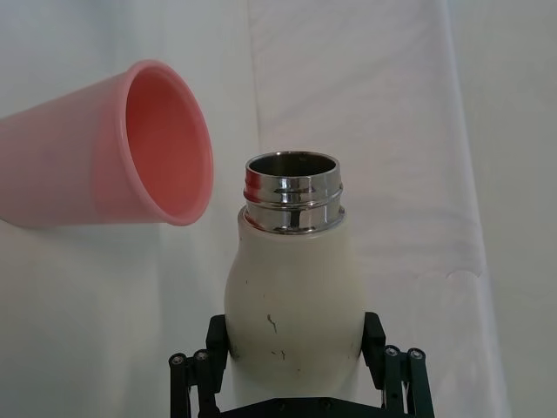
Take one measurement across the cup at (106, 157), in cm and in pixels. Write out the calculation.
Physical size: about 5.4 cm
Edge pixels: (105, 80), (107, 222)
Apparent size = sqrt((107 - 105)^2 + (222 - 80)^2) = 142 px
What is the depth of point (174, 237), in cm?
27.8
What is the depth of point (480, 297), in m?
0.44
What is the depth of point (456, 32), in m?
0.57
